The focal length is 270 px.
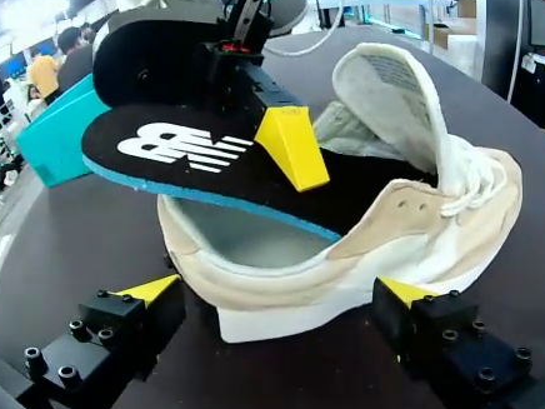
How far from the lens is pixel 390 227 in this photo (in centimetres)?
11.4

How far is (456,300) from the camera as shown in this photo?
6.8 centimetres

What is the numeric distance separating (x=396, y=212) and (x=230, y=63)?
12.1 centimetres

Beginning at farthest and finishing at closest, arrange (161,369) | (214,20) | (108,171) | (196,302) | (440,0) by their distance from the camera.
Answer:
(440,0), (196,302), (161,369), (214,20), (108,171)

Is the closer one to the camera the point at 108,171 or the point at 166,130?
the point at 108,171

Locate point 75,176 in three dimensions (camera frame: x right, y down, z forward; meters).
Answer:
(-0.394, -0.044, 0.420)

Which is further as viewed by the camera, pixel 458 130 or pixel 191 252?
pixel 458 130

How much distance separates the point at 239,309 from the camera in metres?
0.145

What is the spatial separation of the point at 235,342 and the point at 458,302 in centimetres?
15.9

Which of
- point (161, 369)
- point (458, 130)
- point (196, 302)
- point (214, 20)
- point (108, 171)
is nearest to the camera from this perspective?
point (108, 171)

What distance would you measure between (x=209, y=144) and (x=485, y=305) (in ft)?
0.731

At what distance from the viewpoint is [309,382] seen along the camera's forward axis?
14.9 centimetres

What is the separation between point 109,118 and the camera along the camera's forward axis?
0.109 meters

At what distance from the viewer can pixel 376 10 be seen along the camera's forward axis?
369.1 cm

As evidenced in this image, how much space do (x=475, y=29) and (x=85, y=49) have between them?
2824 mm

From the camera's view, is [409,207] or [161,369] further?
[161,369]

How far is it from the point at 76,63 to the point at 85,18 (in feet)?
18.203

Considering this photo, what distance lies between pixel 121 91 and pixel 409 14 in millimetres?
4489

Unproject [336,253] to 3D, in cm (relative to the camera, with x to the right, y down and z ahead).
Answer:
(2.9, 2.3, 11.7)

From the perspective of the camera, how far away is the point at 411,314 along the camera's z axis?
0.074 metres

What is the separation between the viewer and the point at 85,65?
123.8cm

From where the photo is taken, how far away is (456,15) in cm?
159.1

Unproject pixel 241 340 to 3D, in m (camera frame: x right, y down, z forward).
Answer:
(-0.022, 0.097, 0.170)
